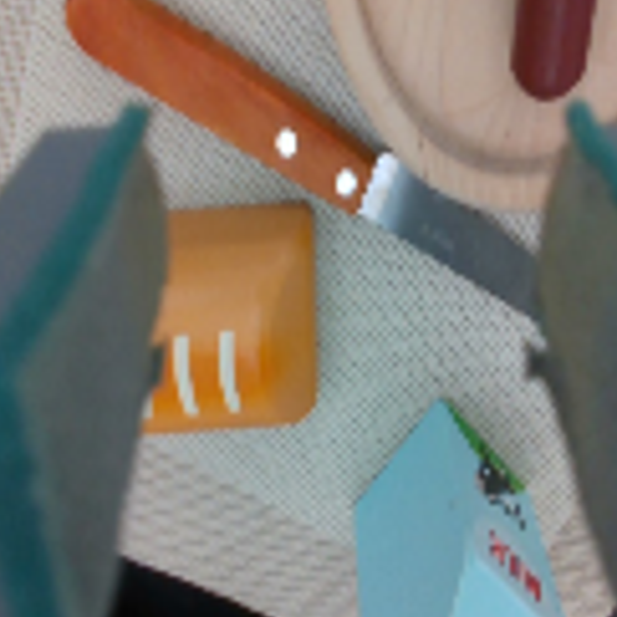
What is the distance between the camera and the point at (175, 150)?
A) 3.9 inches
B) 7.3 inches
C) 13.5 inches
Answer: B
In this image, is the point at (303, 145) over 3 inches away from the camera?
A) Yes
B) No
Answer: A
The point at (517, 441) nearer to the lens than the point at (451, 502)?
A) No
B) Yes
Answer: A
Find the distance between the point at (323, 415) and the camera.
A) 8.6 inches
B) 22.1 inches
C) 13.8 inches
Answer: A
